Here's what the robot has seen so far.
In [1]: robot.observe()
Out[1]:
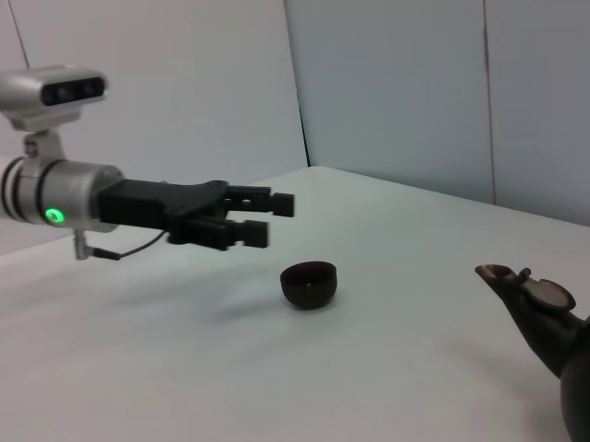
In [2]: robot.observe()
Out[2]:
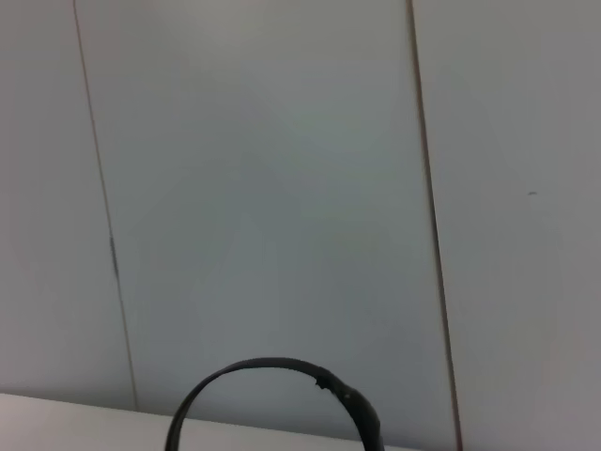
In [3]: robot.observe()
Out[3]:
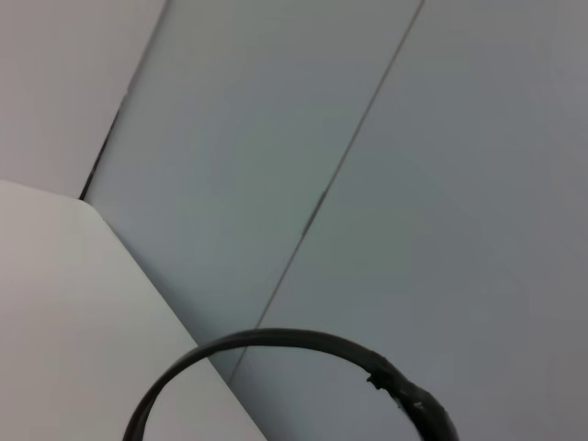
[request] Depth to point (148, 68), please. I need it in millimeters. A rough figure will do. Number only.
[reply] 754
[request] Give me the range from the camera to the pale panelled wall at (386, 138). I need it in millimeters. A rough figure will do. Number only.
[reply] 478
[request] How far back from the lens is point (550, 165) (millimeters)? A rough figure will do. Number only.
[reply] 371
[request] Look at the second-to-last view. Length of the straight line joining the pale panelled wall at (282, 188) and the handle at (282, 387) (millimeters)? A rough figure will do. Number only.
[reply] 200
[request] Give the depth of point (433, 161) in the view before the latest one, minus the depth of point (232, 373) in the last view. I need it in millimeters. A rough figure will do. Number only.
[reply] -105
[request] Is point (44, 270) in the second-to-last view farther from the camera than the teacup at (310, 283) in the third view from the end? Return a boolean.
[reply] true
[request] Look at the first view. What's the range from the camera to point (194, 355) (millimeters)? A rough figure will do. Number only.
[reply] 447
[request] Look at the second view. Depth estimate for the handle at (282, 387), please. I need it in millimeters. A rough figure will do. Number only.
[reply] 570
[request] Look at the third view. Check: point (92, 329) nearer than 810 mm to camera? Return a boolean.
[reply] true
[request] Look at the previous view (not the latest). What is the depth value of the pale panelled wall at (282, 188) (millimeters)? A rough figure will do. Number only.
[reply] 534
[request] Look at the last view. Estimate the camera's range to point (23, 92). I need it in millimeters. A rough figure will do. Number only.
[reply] 690
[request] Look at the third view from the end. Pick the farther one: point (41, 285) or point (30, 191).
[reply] point (41, 285)
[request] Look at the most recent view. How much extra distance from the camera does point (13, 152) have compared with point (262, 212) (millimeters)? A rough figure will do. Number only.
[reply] 148
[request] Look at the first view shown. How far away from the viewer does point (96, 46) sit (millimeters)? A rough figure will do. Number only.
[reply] 779
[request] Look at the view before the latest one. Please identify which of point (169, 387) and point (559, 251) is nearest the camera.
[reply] point (559, 251)
